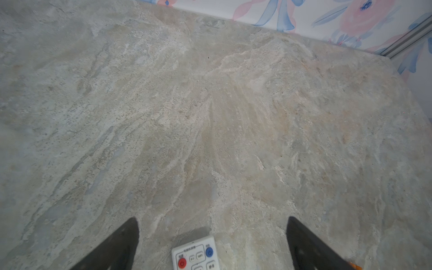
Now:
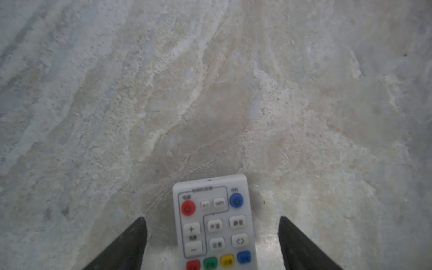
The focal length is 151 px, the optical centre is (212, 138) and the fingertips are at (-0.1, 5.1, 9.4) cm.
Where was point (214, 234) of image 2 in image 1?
out of view
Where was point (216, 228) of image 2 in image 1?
out of view
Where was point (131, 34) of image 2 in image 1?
[143, 160]
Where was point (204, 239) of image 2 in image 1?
out of view
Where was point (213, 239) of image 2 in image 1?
out of view
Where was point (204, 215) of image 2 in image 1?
[192, 266]
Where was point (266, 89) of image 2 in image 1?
[219, 181]
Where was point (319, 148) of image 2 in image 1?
[251, 211]
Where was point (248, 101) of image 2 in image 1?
[210, 189]
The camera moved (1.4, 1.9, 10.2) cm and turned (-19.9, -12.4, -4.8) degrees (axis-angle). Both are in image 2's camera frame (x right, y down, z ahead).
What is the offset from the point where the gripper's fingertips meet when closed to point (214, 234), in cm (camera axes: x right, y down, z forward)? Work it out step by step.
Same point in image 1: out of view, so can't triangulate
Depth ≈ 9.4 cm
Right of the camera ≈ 0.1 cm
Down from the camera ≈ 5.6 cm
From the fingertips = (right, down, depth) − fingertips = (0.1, 5.6, 9.4) − (-0.1, 5.1, 9.4) = (0.2, 0.5, 0.0) cm
Is that point where the fingertips would close? yes
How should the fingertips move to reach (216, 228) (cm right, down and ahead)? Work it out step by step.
Same point in image 1: out of view, so can't triangulate
Depth ≈ 9.3 cm
Right of the camera ≈ 0.2 cm
Down from the camera ≈ 5.2 cm
From the fingertips = (right, down, depth) − fingertips = (0.2, 5.2, 9.3) − (-0.1, 5.1, 9.4) = (0.3, 0.1, -0.1) cm
Is that point where the fingertips would close? yes
